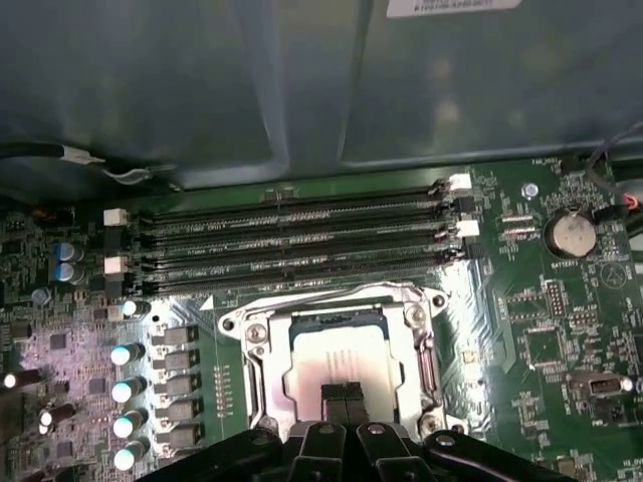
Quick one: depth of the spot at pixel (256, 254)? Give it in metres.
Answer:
Maybe 0.178 m.
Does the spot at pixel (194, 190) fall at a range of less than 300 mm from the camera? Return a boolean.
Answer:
true
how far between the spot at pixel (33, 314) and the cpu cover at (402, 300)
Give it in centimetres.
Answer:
They're about 16.3 cm apart.
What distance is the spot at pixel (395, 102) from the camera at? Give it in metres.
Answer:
0.129 m, roughly.
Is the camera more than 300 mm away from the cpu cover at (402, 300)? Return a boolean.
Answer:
false
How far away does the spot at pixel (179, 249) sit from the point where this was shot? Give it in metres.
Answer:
Approximately 0.179 m.
